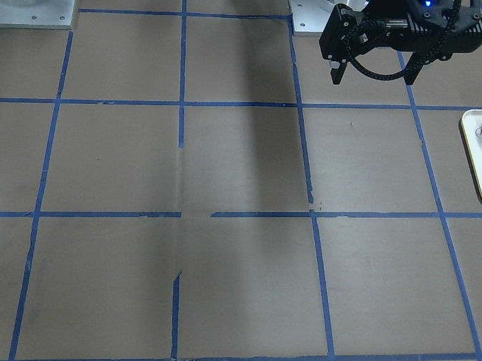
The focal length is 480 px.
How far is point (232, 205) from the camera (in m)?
0.866
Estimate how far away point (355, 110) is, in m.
0.982
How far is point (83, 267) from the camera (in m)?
0.799
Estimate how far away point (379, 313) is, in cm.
78.1
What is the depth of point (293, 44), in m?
1.056
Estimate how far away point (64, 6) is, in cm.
107.2
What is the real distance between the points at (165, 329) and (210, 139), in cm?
35.7
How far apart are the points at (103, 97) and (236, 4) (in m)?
0.384
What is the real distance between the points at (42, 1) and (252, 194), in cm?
64.3
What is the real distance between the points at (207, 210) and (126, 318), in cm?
22.4
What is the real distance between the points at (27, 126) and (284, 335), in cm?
60.8
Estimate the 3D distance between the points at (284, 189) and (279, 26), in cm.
40.6
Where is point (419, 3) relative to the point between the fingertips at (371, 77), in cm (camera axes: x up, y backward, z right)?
4.2, 17.1, -1.2
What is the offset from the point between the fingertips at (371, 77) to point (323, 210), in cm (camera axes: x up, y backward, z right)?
-20.3, -26.9, -0.1
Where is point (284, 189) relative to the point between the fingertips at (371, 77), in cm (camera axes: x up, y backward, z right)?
-16.7, -28.8, -6.9
